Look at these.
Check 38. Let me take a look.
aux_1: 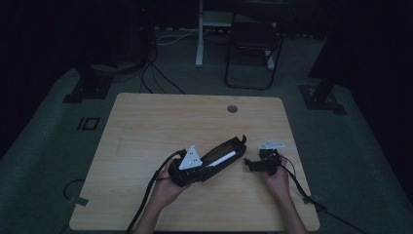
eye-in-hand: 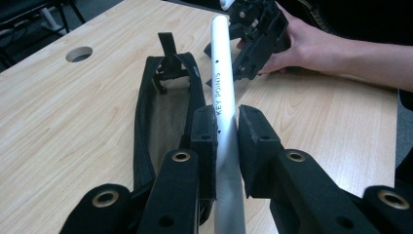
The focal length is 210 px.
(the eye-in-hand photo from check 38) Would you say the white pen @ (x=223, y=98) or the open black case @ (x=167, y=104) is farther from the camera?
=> The open black case.
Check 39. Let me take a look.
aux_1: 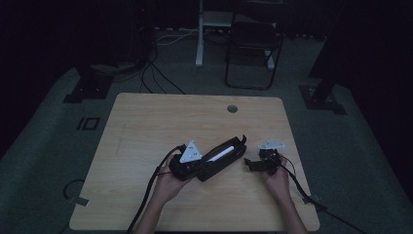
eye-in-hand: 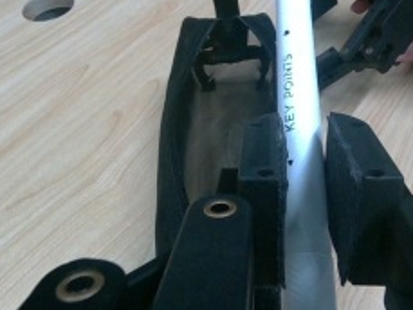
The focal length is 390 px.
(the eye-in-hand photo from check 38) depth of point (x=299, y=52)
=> 10.4 inches.
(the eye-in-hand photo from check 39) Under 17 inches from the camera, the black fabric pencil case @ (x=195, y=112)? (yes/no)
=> Yes.
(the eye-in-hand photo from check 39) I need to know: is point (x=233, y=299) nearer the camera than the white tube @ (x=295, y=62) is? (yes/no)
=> Yes.
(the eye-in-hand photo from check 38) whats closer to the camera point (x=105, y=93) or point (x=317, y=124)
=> Point (x=317, y=124).
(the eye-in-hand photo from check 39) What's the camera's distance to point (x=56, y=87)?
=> 13.1 inches.
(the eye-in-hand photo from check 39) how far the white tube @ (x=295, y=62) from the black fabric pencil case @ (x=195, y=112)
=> 6.7 inches.
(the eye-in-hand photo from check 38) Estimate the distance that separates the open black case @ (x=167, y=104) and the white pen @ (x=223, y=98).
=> 7.6 inches.
